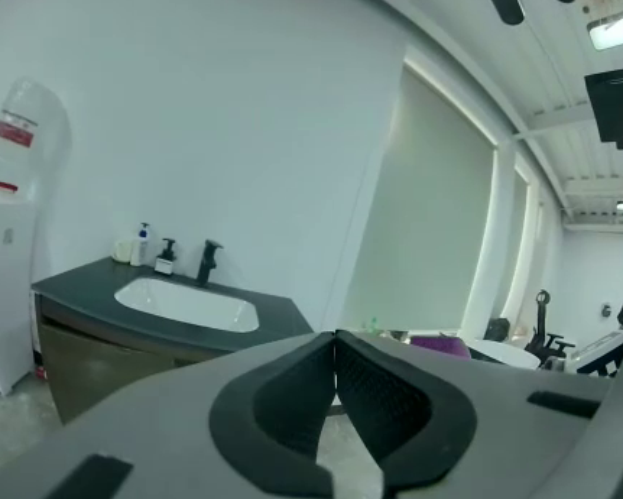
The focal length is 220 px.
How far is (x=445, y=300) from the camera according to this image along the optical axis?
1.733 metres

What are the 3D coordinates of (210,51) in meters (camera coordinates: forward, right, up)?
(0.779, -0.525, 0.953)

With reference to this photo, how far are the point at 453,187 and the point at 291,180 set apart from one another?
1437 mm

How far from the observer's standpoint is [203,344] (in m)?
0.502

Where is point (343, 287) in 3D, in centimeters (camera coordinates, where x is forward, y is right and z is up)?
(118.8, 17.2, -20.8)

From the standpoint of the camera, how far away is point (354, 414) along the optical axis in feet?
0.308

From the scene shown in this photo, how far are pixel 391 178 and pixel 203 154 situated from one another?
3.676ft

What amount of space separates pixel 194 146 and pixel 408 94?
1518 mm

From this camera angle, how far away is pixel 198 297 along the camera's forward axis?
82.4 cm

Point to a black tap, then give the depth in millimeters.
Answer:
[205,259], 858 millimeters

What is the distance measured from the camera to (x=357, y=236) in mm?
1179

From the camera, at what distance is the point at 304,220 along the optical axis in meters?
1.064

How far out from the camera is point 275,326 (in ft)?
2.402

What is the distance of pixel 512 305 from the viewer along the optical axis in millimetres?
2237

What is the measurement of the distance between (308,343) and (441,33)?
2.178m

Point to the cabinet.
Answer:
[97,359]

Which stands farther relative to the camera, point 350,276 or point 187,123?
point 350,276

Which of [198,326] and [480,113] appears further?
[480,113]

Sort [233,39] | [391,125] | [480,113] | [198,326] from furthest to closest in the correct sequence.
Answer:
[480,113]
[391,125]
[233,39]
[198,326]
